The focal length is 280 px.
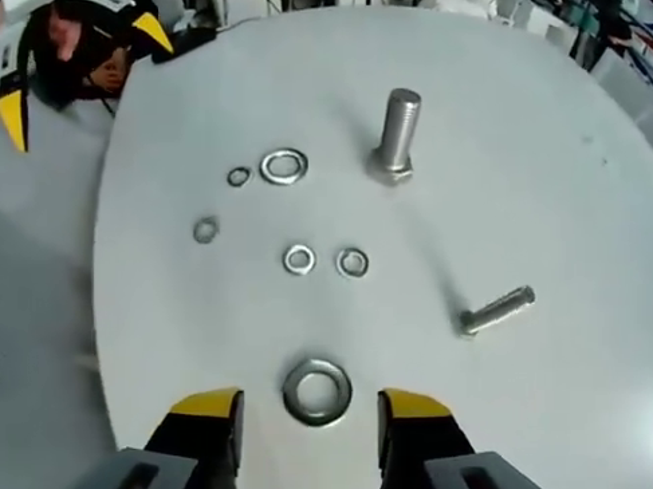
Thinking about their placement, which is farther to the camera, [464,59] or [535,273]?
[464,59]

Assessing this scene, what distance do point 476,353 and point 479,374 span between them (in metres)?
0.013

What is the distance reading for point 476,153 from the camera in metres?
0.208

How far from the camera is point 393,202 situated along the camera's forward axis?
181mm

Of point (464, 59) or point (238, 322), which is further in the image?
point (464, 59)

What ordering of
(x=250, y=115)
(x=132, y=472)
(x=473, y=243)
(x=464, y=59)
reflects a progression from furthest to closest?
(x=464, y=59) > (x=250, y=115) > (x=473, y=243) > (x=132, y=472)

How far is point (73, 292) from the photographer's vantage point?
0.153 meters

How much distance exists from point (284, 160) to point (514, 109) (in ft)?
0.895

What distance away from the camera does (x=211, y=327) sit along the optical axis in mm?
144

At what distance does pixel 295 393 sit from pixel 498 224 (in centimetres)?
17.0

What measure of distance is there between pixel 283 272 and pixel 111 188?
0.181m

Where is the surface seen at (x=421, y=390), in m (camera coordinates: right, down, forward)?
(0.052, 0.075, 0.130)

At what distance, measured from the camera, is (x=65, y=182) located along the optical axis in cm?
18.4

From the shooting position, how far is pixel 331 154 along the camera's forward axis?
20.1 cm

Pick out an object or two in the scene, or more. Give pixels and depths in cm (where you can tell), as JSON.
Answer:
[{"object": "flat-lying large washer", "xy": [292, 394], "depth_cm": 12.9}, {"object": "desk", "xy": [555, 182]}]

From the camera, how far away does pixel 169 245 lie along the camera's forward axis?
16.8 cm

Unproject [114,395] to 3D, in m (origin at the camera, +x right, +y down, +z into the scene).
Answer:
(-0.129, 0.092, 0.121)

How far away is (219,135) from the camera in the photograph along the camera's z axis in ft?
0.705
